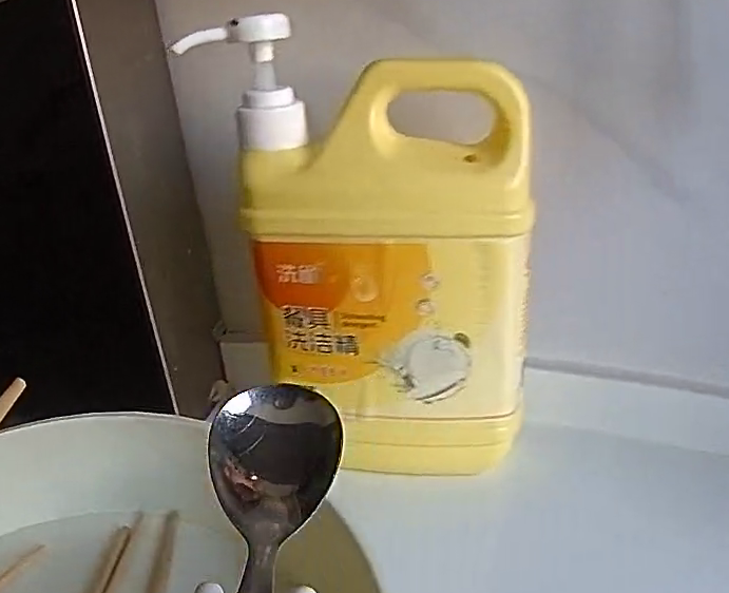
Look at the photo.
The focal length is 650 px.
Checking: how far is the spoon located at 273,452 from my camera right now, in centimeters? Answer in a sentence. The depth of the spoon located at 273,452 is 15.7 centimeters.
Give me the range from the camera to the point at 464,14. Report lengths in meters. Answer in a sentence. The z-distance from the camera to the point at 464,14 is 0.328 meters.
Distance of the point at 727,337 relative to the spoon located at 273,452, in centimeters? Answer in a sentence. A string stretched from the spoon located at 273,452 to the point at 727,337 would measure 32.0 centimeters.
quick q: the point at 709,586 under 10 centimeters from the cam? No
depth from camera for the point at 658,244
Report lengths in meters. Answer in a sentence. The point at 658,244 is at a depth of 0.351 meters.
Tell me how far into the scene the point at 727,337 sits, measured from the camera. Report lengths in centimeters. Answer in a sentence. From the lens, the point at 727,337 is about 35.8 centimeters away.
